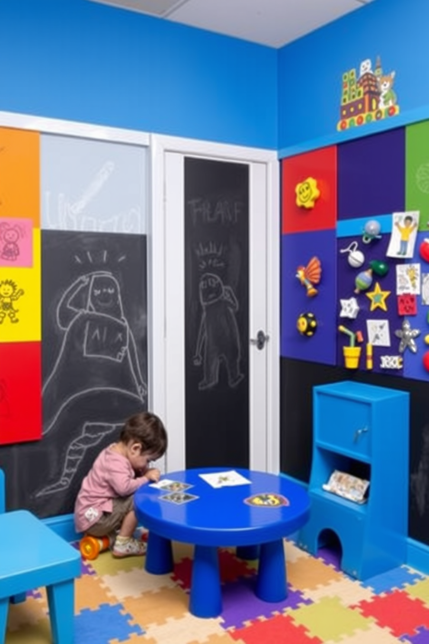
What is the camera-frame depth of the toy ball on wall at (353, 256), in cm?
311.5
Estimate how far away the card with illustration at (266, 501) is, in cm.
257.3
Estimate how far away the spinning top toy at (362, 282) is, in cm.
305.7
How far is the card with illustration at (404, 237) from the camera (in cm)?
288.3
